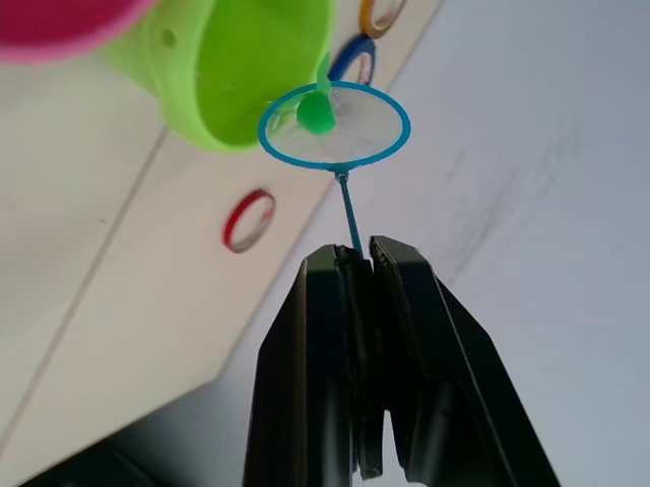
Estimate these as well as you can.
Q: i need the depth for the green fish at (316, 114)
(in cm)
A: 21.0
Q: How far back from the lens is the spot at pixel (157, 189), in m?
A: 0.345
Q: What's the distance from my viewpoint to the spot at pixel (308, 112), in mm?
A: 211
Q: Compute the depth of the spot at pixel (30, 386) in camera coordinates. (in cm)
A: 37.0
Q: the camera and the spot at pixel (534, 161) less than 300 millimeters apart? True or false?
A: false
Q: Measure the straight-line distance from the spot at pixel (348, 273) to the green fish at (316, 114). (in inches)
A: 5.9
